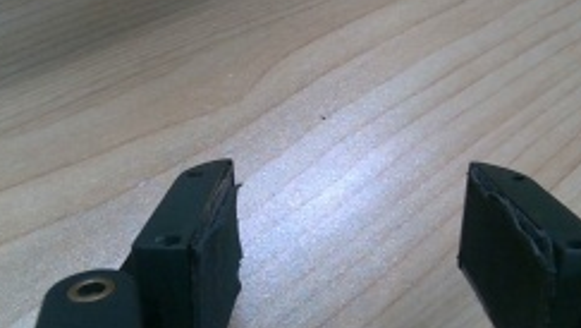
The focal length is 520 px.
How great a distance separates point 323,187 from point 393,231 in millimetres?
21

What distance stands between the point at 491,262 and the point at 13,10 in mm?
136

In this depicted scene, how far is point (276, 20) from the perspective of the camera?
0.519 feet

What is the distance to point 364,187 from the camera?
134 mm

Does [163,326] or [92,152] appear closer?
[163,326]

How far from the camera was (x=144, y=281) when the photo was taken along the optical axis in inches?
2.98

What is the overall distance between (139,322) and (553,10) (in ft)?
0.571

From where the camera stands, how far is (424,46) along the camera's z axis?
0.162 meters

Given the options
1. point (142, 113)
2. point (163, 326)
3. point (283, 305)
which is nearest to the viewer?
point (163, 326)

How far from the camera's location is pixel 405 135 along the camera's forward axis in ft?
0.473

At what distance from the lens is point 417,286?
0.401 ft

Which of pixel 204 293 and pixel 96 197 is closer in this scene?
pixel 204 293

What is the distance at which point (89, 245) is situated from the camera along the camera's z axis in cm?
11.7

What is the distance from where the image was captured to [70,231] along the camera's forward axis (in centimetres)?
11.8

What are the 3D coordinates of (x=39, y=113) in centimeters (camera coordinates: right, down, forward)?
(-6.1, -1.2, 13.2)

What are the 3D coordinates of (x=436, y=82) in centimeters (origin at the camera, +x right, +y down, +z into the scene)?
(4.4, -2.4, 15.5)

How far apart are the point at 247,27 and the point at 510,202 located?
3.85 inches

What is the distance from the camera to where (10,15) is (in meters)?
0.145

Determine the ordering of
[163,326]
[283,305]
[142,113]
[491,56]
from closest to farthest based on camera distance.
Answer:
[163,326]
[283,305]
[142,113]
[491,56]

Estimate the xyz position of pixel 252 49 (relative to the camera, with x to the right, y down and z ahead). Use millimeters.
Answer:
(-11, -32, 152)

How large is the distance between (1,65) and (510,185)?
0.409 feet

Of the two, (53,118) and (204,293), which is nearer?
(204,293)
